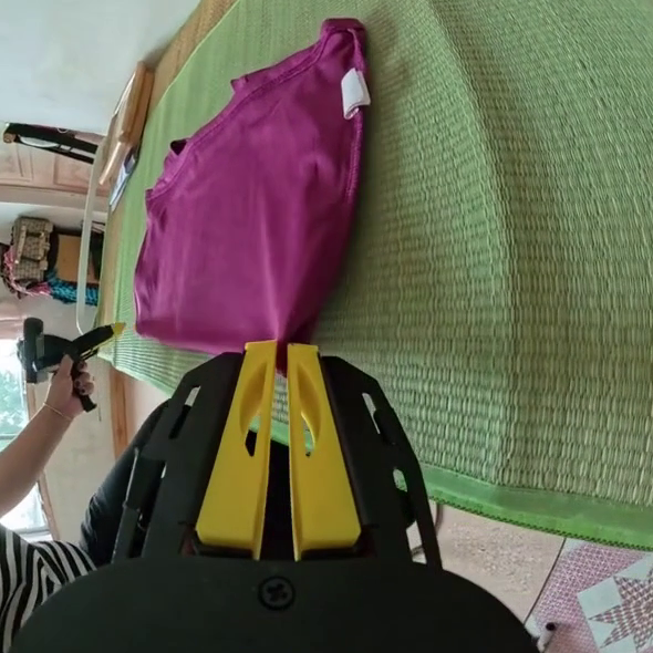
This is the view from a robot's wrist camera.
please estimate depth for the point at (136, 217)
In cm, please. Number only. 70.5
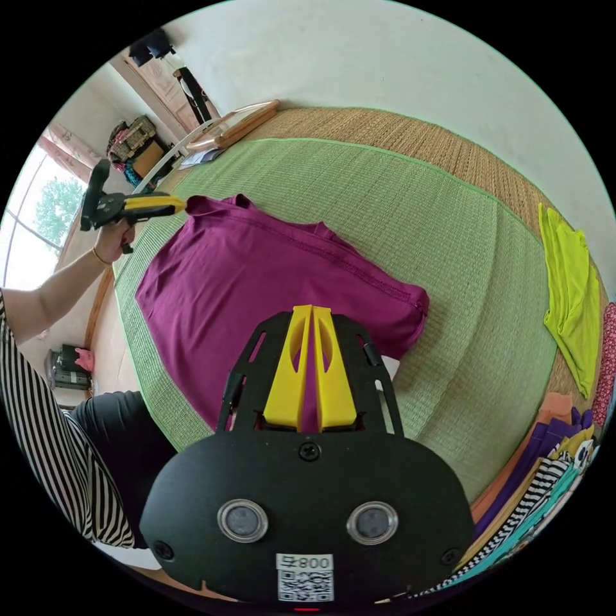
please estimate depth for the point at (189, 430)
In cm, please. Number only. 23.6
